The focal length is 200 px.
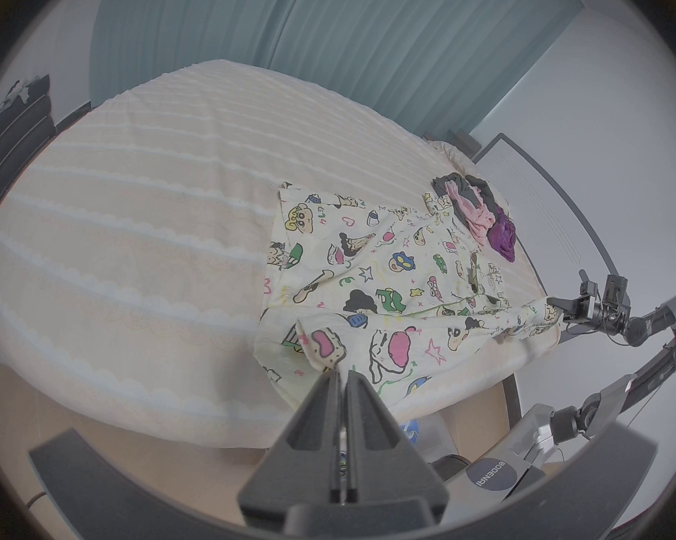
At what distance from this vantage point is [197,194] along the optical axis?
213mm

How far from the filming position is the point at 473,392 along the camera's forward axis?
0.849 feet

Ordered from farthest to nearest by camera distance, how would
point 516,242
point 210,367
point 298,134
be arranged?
1. point 516,242
2. point 298,134
3. point 210,367

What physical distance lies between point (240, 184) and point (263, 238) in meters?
0.107

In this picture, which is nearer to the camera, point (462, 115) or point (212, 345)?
point (212, 345)

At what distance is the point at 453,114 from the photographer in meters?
1.280

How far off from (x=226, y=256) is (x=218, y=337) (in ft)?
0.283

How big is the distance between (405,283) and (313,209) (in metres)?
0.176

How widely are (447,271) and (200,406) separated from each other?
438 millimetres

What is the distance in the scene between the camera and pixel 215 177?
241 millimetres

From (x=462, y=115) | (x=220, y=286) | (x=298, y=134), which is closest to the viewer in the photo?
(x=220, y=286)

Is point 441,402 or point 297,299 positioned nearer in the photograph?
point 297,299

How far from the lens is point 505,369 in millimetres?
318

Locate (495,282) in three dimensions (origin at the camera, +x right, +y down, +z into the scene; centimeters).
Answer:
(45.5, 3.5, 46.7)

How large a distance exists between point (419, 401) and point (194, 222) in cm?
35.1

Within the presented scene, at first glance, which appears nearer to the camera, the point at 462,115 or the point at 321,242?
the point at 321,242

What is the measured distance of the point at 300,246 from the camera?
0.787ft

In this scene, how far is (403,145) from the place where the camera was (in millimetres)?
789

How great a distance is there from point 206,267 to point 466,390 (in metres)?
0.403

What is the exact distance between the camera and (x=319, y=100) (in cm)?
66.6

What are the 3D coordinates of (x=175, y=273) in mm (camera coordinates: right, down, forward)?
(-160, 2, 160)

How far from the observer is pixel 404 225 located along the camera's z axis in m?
0.366

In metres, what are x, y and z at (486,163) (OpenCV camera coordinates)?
(1.202, -0.872, 1.224)
